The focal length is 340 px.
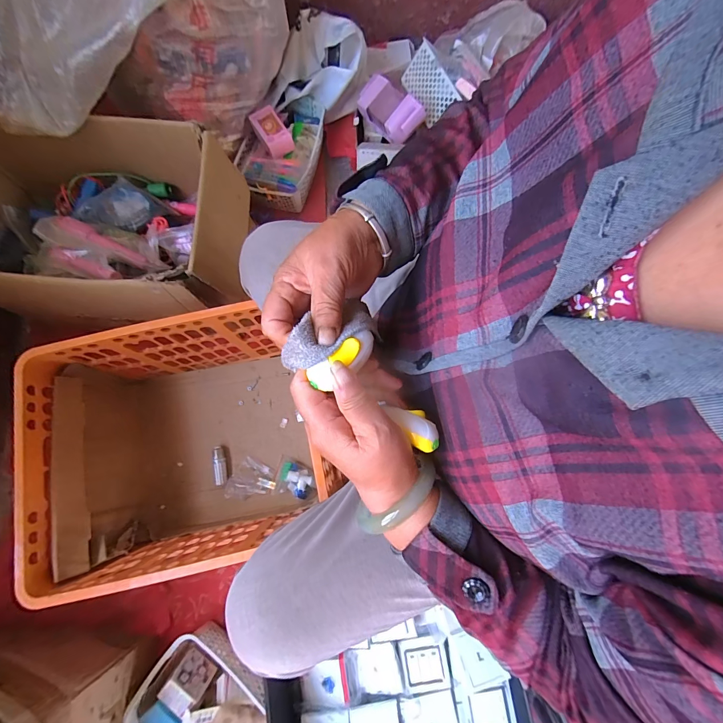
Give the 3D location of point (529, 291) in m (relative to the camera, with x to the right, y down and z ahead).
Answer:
(0.098, -0.041, 0.201)

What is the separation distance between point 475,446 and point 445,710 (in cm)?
69.7

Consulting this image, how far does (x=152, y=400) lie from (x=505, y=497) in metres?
0.855

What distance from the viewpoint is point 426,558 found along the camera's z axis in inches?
9.42

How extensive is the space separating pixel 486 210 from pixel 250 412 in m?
0.721

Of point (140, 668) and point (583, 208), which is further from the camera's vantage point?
point (140, 668)

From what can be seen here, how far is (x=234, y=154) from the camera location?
898 mm

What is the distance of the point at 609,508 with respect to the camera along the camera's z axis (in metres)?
0.166

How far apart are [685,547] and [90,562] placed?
30.43 inches

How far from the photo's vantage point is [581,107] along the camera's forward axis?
18.4cm

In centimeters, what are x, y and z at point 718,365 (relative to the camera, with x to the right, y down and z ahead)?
(12.0, 0.1, 11.5)

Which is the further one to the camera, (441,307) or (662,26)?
(441,307)

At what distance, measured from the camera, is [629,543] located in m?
0.157

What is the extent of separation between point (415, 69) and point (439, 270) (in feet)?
2.890

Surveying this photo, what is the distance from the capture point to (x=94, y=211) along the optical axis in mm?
731

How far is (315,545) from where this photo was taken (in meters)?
0.374

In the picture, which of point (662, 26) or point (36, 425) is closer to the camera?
point (662, 26)

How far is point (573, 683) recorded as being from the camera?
22.9 cm

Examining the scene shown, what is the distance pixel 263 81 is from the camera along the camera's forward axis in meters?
0.790

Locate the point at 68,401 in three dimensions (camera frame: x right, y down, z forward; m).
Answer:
(-0.542, 0.074, 0.635)

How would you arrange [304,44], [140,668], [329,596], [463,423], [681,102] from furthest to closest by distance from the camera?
[304,44], [140,668], [329,596], [463,423], [681,102]

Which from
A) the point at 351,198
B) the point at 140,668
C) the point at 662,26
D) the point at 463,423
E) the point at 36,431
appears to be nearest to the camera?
the point at 662,26

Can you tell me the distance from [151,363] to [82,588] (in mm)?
401
